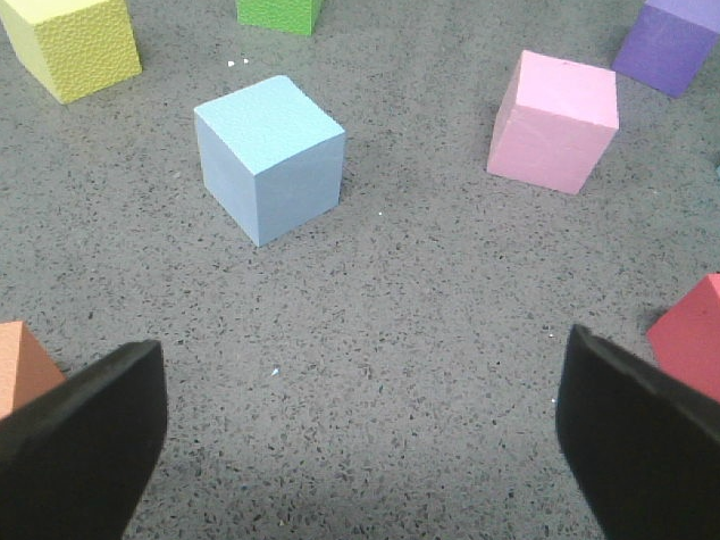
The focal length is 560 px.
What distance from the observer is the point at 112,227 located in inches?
12.57

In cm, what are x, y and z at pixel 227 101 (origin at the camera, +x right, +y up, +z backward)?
(-7.2, 9.2, -30.1)

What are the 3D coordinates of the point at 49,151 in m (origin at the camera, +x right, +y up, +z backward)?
(-0.193, 0.073, -0.346)

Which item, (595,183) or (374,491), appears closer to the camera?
(374,491)

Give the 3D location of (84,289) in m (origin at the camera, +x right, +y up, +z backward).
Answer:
(-0.144, -0.010, -0.295)

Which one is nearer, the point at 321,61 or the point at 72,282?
the point at 72,282

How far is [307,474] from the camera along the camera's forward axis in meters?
0.255

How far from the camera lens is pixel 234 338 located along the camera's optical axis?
11.37 inches

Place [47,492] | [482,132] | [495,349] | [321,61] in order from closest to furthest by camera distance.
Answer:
1. [47,492]
2. [495,349]
3. [482,132]
4. [321,61]

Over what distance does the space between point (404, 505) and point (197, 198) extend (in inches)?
8.20

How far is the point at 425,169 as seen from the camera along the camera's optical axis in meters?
0.374

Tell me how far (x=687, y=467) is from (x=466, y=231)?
0.281 meters

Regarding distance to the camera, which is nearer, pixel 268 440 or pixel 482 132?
pixel 268 440

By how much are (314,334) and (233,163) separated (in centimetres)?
9.9

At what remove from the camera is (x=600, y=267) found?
34.1 cm

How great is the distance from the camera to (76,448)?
74 mm

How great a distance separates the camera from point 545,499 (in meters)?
0.260

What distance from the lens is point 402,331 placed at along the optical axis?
11.87 inches

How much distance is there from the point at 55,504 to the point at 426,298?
25.6 cm

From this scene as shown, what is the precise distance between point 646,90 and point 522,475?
347 millimetres

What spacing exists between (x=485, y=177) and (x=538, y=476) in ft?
0.633

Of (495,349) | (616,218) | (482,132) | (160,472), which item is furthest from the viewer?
(482,132)

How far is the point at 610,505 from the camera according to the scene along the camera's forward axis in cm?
8.6
